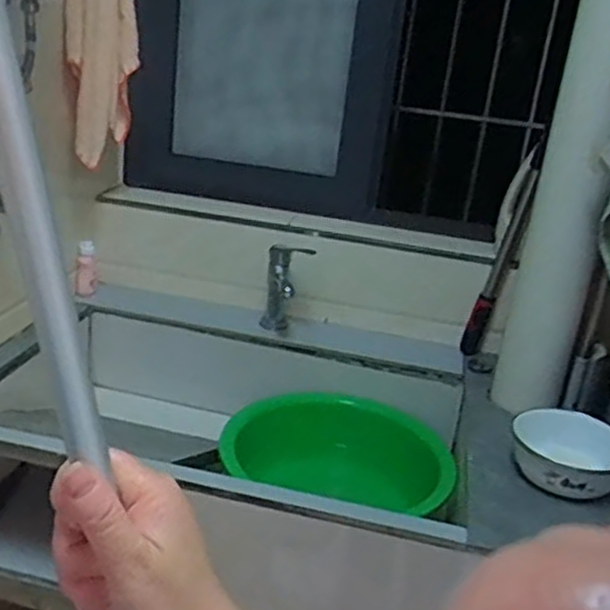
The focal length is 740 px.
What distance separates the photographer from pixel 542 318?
1143 millimetres

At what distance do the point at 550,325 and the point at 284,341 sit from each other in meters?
0.48

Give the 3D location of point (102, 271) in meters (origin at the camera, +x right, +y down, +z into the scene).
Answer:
(-0.421, -0.070, 1.522)

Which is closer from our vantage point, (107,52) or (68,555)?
(68,555)

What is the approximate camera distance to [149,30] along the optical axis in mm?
1485

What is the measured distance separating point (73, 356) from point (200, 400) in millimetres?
1172

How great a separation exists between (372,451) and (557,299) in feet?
1.38

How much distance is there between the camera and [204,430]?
148.8 centimetres

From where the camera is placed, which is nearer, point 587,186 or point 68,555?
point 68,555

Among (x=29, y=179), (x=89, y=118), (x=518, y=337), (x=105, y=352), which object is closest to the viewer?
(x=29, y=179)

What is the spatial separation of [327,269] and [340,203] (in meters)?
0.18

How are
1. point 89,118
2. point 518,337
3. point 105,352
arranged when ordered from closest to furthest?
1. point 518,337
2. point 89,118
3. point 105,352

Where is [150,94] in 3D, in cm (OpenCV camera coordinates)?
(-32.9, -44.8, 155.1)

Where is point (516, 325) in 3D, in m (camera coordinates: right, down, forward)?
(0.331, 0.032, 1.171)

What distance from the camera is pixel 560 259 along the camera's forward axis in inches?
42.47

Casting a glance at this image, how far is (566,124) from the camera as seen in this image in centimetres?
98.7

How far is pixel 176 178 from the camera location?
5.373 ft

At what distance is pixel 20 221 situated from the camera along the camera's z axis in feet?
1.01

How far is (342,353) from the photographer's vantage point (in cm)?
136.3

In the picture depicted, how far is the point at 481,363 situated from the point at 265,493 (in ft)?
1.74

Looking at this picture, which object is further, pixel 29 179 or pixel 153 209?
pixel 153 209

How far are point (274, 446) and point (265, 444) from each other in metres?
0.02

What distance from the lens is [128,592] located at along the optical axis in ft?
1.13
